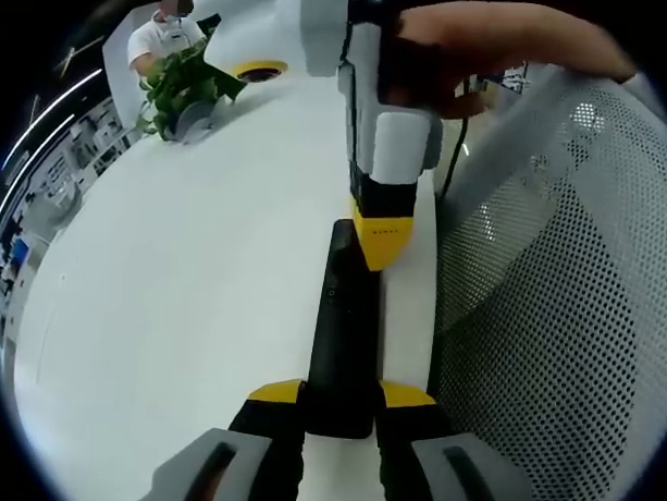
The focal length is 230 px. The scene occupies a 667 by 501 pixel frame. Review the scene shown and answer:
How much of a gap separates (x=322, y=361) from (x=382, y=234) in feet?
0.259

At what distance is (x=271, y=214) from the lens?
208 millimetres

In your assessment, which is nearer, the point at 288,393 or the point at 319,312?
the point at 288,393

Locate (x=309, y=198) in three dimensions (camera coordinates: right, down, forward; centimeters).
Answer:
(-2.3, -4.9, 21.5)

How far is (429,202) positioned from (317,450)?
21.7 cm

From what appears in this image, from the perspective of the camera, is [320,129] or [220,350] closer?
[220,350]

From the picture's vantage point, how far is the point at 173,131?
37.3 cm

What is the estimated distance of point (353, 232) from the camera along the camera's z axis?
0.570ft

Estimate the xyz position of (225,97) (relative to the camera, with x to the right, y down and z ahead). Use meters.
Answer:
(-0.305, -0.433, 0.490)

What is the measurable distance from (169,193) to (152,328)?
0.199 meters

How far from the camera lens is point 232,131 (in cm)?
34.9

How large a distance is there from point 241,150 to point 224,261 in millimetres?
198

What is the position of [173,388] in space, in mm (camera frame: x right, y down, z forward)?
(-122, 100, 118)

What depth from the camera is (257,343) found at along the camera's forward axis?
0.454 feet

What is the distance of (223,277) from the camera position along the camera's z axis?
171 millimetres

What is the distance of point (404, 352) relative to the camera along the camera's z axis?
0.126m

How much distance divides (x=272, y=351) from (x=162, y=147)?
1.743ft

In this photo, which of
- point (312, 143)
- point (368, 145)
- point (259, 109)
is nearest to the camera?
point (368, 145)

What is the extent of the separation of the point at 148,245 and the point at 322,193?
211 millimetres

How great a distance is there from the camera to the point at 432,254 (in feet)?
0.546

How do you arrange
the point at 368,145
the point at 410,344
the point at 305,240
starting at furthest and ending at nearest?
the point at 305,240 > the point at 410,344 > the point at 368,145

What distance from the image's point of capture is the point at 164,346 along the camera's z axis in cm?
13.7

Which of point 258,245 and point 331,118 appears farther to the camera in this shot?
point 331,118
